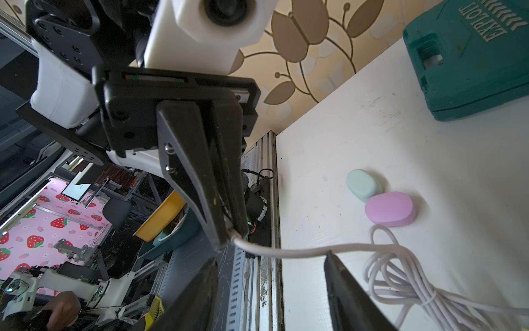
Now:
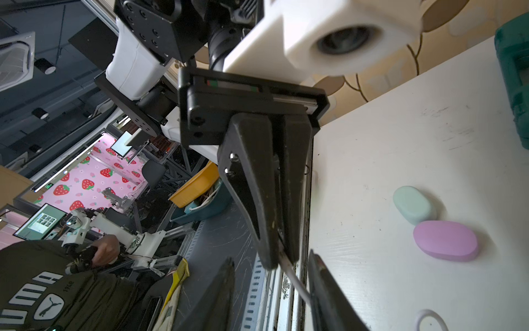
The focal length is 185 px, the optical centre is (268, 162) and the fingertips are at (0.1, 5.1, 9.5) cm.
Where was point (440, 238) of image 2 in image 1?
[385, 207]
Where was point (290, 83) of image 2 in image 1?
[217, 74]
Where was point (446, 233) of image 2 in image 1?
[389, 202]
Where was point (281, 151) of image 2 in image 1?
[214, 134]
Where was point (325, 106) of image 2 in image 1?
[257, 93]
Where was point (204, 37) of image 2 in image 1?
[132, 50]
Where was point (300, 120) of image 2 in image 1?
[229, 103]
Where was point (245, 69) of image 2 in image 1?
[165, 63]
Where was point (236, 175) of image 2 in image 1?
[180, 172]
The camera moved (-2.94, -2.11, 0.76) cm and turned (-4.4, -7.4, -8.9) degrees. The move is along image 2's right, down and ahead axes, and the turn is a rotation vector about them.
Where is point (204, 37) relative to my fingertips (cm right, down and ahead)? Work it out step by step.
In image 1: (132, 50)
Lens distortion: small
Without the rotation = (132, 50) rotated by (4.4, 7.4, 8.9) degrees = (179, 22)
Shift in x = 179 - 204 = -25 px
Pixels from centre = 179 - 268 = -89 px
Depth = (focal length * move right - pixels from centre * move ahead) / shift = (185 * (-2.94) - (-89) * 0.76) / (-25) = (-543.9 - (-67.64)) / (-25) = -476.26 / (-25) = 19.1 cm
Right of the camera ~ -6.7 cm
Down from the camera ~ -12.1 cm
From the fingertips = (right, down, depth) - fingertips = (-6.7, -12.1, 19.1) - (0.1, 5.1, 9.5) = (-6.8, -17.2, 9.6) cm
Between the fingers? no
